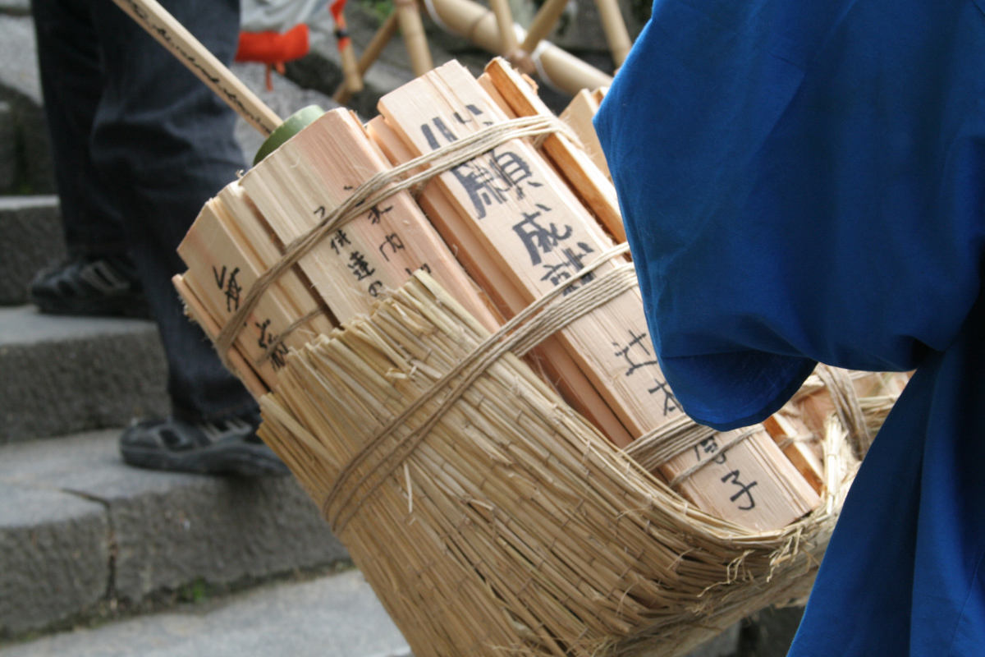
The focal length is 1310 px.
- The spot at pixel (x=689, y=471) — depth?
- Approximately 91.6 centimeters
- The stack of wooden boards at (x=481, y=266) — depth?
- Approximately 97.6 centimeters
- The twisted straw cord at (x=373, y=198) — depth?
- Approximately 96.8 centimeters
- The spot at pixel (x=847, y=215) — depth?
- Approximately 64.9 centimeters
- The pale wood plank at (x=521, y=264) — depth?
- Approximately 95.0 centimeters
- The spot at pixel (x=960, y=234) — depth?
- Approximately 62.3 centimeters
